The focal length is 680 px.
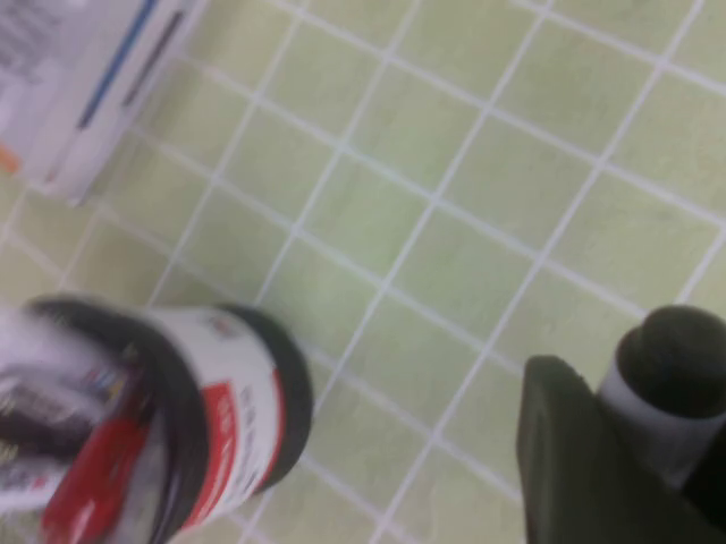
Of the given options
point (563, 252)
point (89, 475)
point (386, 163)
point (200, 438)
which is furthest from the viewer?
point (386, 163)

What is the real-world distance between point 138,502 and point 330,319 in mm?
115

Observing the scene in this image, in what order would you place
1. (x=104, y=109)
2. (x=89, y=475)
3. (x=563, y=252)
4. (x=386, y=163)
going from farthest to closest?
1. (x=104, y=109)
2. (x=386, y=163)
3. (x=563, y=252)
4. (x=89, y=475)

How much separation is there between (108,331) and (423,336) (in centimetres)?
12.3

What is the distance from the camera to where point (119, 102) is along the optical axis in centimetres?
32.8

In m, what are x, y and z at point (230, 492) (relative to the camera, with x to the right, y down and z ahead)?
(-0.043, 0.074, 0.239)

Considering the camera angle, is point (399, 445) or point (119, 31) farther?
point (119, 31)

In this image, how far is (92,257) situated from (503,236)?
7.84 inches

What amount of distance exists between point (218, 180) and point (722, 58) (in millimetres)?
208

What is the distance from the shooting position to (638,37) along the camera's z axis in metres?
0.26

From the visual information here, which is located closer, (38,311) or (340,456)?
(38,311)

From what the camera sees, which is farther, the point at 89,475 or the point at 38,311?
the point at 38,311

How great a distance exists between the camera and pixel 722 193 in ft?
0.79

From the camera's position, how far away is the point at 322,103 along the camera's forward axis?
30.0 centimetres

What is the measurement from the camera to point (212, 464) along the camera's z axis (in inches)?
8.70

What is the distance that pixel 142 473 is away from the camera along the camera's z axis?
20.4 cm

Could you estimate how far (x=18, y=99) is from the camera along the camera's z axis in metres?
0.32

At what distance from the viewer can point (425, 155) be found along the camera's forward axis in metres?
0.28

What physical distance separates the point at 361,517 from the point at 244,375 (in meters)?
0.09

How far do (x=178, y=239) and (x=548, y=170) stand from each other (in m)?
0.17

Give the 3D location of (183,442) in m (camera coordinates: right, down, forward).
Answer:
(-0.051, 0.049, 0.205)

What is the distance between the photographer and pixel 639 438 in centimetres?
9.6

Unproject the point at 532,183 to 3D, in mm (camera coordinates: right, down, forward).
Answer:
(69, -37, 265)
